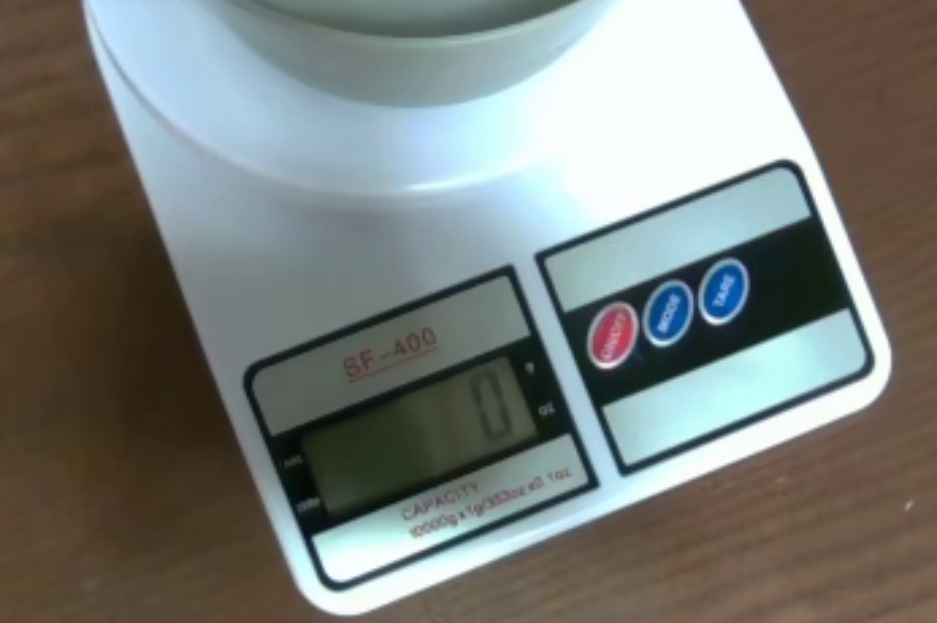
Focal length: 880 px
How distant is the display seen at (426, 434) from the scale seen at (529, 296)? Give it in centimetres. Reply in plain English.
The 3D distance between the scale seen at (529, 296) and the display seen at (426, 434) comes to 4.0 cm.
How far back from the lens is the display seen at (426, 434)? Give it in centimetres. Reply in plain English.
The distance between the lens and the display seen at (426, 434) is 20.2 cm.
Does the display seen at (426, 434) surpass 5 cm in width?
No.
